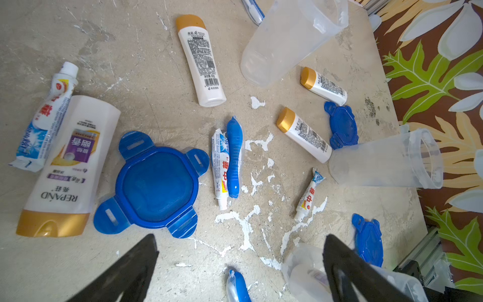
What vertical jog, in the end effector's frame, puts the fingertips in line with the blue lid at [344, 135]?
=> 5.8 cm down
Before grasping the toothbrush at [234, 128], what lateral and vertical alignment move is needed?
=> 0.9 cm to the left, then 0.4 cm up
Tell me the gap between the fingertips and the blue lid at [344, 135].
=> roughly 37.5 cm
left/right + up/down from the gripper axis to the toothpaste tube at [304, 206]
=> 10.5 cm to the right, then 11.6 cm down
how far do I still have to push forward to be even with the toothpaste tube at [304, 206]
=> roughly 14.5 cm
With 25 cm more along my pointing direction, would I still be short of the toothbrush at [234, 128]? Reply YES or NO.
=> NO
